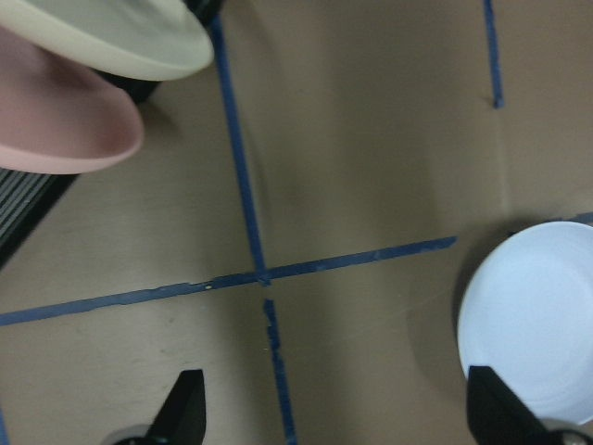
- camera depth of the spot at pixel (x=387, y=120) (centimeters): 38.3
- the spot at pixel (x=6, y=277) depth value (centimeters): 35.5
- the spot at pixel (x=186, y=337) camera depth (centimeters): 38.4
